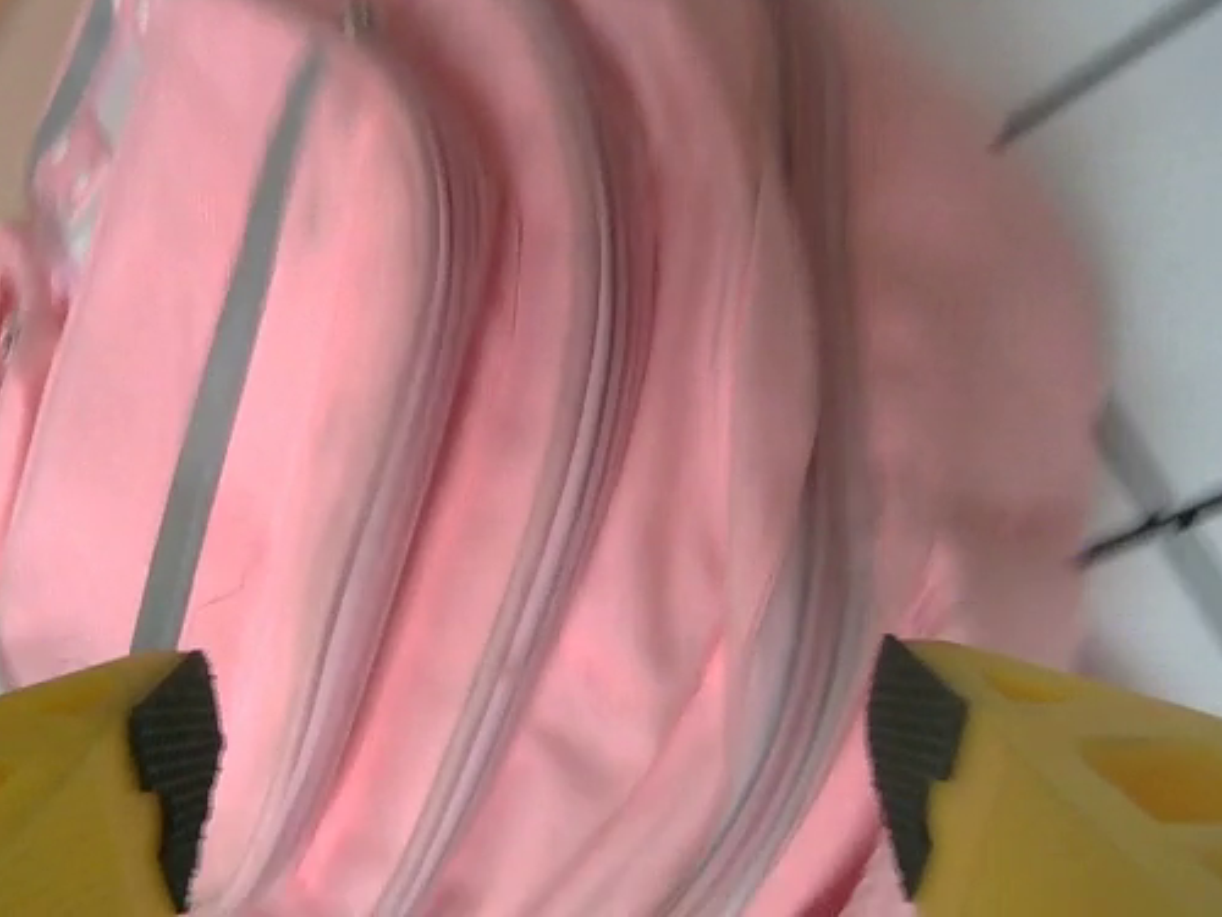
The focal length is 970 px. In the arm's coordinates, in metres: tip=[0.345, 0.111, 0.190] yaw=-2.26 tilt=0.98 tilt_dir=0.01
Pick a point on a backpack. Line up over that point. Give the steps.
Backpack: at (516, 336)
Going straight down, the gripper lands at: (1043, 616)
Gap right in the image ≈ -0.062 m
Gap up in the image ≈ 0.056 m
Image right, in the arm's axes = (cos(yaw), sin(yaw)) = (cos(-2.26), sin(-2.26)) = (-0.636, -0.772)
Image up, in the arm's axes = (-sin(yaw), cos(yaw)) = (0.772, -0.636)
Move = gap right × image right + gap up × image up = -0.062 × (-0.636, -0.772) + 0.056 × (0.772, -0.636) = (0.083, 0.012) m
Goal = tip + move = (0.345, 0.111) + (0.083, 0.012) = (0.428, 0.123) m
Distance to move = √(0.083² + 0.012²) = 0.084 m
Lined up before moving (within 0.02 m)? 0.084 ≥ 0.02, so no
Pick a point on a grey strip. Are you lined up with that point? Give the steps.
Grey strip: at (186, 514)
Going straight down, the gripper lands at: (1043, 616)
Gap right in the image ≈ -0.159 m
Gap up in the image ≈ 0.026 m
Image right, in the arm's axes = (cos(yaw), sin(yaw)) = (cos(-2.26), sin(-2.26)) = (-0.636, -0.772)
Image up, in the arm's axes = (-sin(yaw), cos(yaw)) = (0.772, -0.636)
Move = gap right × image right + gap up × image up = -0.159 × (-0.636, -0.772) + 0.026 × (0.772, -0.636) = (0.121, 0.106) m
Goal = tip + move = (0.345, 0.111) + (0.121, 0.106) = (0.466, 0.217) m
Distance to move = √(0.121² + 0.106²) = 0.161 m
Lined up (within 0.02 m)? 0.161 ≥ 0.02, so no
